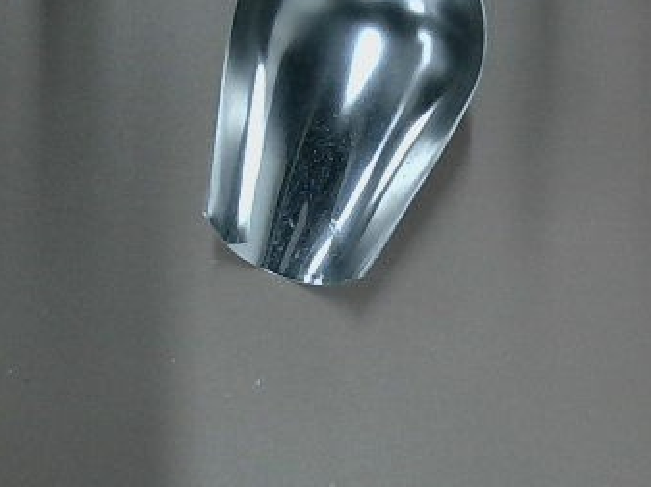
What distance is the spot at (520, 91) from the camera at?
37.6 centimetres

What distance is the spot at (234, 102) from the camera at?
35.1 centimetres

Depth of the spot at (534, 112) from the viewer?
37.6 centimetres

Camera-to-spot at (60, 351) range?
37.3 centimetres

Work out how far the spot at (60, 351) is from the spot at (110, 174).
7.6 centimetres

